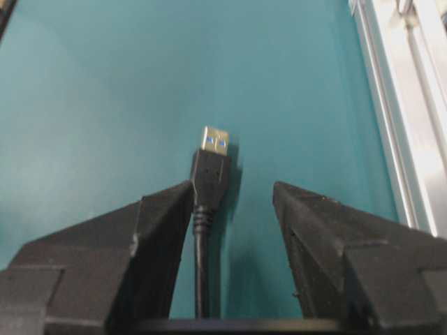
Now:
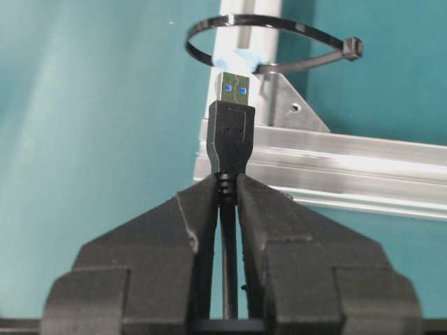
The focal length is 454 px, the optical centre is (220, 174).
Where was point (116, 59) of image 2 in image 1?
out of view
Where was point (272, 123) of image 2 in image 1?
out of view
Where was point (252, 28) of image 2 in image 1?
out of view
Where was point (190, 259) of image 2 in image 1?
on the gripper
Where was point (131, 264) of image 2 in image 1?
on the gripper
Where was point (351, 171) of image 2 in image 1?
out of view
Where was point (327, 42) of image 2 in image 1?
out of view
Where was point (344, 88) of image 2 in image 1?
out of view
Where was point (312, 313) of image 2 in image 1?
on the gripper
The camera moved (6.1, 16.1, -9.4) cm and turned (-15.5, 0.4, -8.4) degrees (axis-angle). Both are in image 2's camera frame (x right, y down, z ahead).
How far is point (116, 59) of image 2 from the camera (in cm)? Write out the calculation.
Same point in image 1: out of view, so can't triangulate
Estimated depth ≈ 24.9 cm
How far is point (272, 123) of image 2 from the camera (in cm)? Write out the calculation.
Same point in image 1: out of view, so can't triangulate
Estimated depth ≈ 21.1 cm
